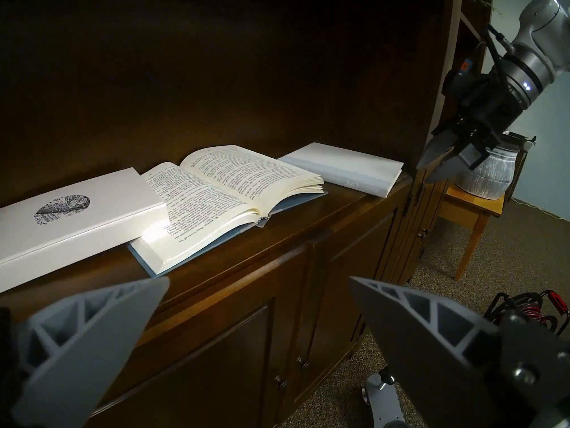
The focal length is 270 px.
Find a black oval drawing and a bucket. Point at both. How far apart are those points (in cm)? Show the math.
Black oval drawing: pixel (69, 205), depth: about 34.2 cm
Bucket: pixel (491, 178), depth: about 117.6 cm
Offset in the image plane: about 139.4 cm
Depth offset = 117.6 - 34.2 = 83.4 cm
Total distance = sqrt(offset in the image plane^2 + depth offset^2) = sqrt(139.4^2 + 83.4^2) = 162.4 cm
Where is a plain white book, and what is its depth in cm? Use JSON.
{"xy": [41, 234], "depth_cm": 28.5}
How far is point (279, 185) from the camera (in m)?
0.411
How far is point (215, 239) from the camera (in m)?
0.344
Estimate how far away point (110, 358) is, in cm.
7.7
